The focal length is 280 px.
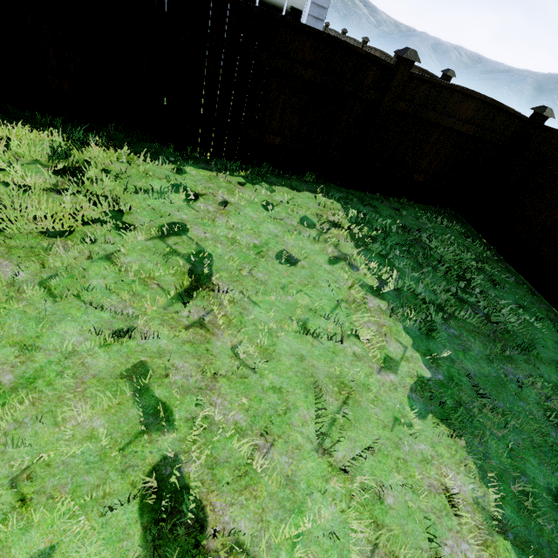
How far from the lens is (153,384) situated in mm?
2031

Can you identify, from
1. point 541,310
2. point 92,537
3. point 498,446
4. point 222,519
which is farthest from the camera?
point 541,310

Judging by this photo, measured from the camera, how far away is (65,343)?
2.02 meters

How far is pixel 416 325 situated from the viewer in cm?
326

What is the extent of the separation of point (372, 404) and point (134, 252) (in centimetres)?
270

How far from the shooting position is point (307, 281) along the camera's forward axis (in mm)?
3314

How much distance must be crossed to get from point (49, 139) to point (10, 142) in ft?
2.11

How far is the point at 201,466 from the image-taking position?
5.84ft

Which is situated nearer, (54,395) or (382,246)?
(54,395)

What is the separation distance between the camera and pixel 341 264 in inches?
148

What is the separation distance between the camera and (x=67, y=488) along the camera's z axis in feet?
5.04

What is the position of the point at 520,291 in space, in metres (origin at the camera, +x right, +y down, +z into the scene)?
(4.07, 0.21, 4.70)

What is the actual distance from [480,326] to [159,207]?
4.30 metres

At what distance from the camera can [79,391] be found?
73.7 inches

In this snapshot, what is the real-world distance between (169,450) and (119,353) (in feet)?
2.69

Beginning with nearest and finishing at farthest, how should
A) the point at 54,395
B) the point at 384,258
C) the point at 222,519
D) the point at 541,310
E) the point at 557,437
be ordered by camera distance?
1. the point at 222,519
2. the point at 54,395
3. the point at 557,437
4. the point at 384,258
5. the point at 541,310

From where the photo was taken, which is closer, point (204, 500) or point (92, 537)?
point (92, 537)

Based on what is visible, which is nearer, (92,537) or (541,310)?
(92,537)

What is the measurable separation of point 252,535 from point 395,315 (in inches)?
97.3

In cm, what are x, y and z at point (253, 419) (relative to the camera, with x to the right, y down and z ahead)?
(-19, 104, 206)

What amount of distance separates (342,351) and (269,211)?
2.33 meters

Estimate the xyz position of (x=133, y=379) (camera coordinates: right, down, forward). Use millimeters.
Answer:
(-1043, 723, 2004)

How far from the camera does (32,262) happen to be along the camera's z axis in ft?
7.79
